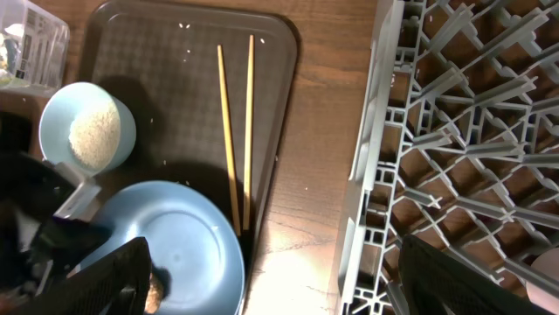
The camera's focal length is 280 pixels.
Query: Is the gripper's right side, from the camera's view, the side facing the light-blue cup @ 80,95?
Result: no
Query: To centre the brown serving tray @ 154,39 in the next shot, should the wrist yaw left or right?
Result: left
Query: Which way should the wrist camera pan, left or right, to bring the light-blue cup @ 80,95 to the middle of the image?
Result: left
